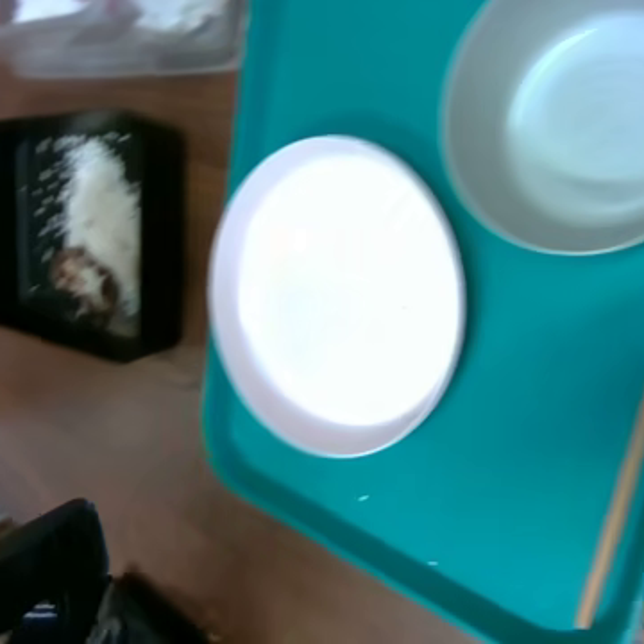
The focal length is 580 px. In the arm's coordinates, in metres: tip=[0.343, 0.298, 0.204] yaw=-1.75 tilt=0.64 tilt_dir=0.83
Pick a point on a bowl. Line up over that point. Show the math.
Bowl: at (605, 117)
Spot straight below the gripper: (620, 357)
Offset right in the image ~ -0.010 m
Offset up in the image ~ 0.110 m
Image right, in the arm's axes = (cos(yaw), sin(yaw)) = (cos(-1.75), sin(-1.75)) = (-0.178, -0.984)
Image up, in the arm's axes = (-sin(yaw), cos(yaw)) = (0.984, -0.178)
Move = offset right * image right + offset up * image up = -0.010 * (-0.178, -0.984) + 0.110 * (0.984, -0.178) = (0.110, -0.010) m
Goal = tip + move = (0.343, 0.298) + (0.110, -0.010) = (0.453, 0.288) m
Distance to move = sqrt(0.110**2 + (-0.010)**2) = 0.110 m
Lined up to begin with (within 0.02 m)? 0.110 >= 0.02, so no
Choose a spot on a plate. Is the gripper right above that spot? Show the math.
Plate: at (335, 296)
Spot straight below the gripper: (620, 357)
Offset right in the image ~ -0.168 m
Offset up in the image ~ 0.022 m
Image right, in the arm's axes = (cos(yaw), sin(yaw)) = (cos(-1.75), sin(-1.75)) = (-0.178, -0.984)
Image up, in the arm's axes = (-sin(yaw), cos(yaw)) = (0.984, -0.178)
Move = offset right * image right + offset up * image up = -0.168 * (-0.178, -0.984) + 0.022 * (0.984, -0.178) = (0.052, 0.161) m
Goal = tip + move = (0.343, 0.298) + (0.052, 0.161) = (0.395, 0.459) m
Distance to move = sqrt(0.052**2 + 0.161**2) = 0.169 m
Lined up (within 0.02 m)? 0.169 >= 0.02, so no
